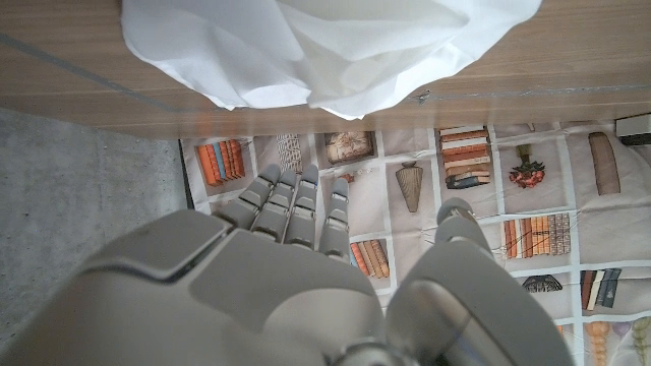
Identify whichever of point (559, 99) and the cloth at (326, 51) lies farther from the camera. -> Point (559, 99)
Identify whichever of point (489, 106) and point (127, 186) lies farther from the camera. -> Point (127, 186)
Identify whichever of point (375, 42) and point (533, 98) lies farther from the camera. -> Point (533, 98)
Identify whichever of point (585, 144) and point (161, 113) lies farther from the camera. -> Point (585, 144)
